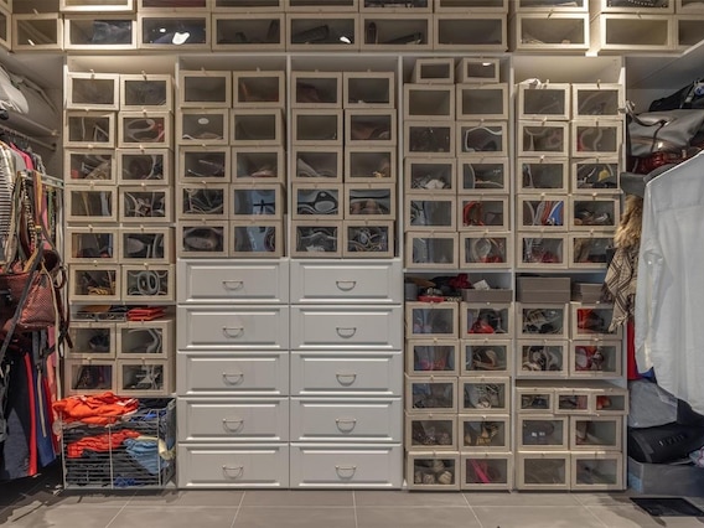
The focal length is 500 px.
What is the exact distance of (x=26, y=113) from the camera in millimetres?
2520

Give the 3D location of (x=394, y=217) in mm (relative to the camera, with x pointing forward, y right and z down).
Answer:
(2578, 220, -241)

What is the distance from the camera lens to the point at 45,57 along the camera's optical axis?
2.54m

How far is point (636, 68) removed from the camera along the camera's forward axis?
2.75 m

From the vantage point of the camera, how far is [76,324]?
8.22 feet

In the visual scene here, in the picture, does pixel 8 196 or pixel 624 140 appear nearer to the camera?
pixel 8 196

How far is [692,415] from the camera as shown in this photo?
2532 mm

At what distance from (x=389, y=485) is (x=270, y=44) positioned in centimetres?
235

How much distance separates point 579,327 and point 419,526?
1.28 metres

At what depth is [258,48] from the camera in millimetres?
2547

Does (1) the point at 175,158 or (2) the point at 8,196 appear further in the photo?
(1) the point at 175,158

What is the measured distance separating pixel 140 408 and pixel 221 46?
1903 millimetres

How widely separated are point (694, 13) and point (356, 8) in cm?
171

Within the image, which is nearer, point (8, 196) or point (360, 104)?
point (8, 196)

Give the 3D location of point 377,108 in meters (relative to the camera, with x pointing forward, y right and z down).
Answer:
(2.59, 0.13, -0.81)

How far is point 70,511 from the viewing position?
89.6 inches

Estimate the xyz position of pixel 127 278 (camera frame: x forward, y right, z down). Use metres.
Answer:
(2.53, -1.17, 0.07)

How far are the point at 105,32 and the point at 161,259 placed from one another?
120 cm

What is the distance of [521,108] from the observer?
2601mm

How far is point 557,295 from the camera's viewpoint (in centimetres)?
260

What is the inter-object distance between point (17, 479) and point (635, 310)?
3092mm
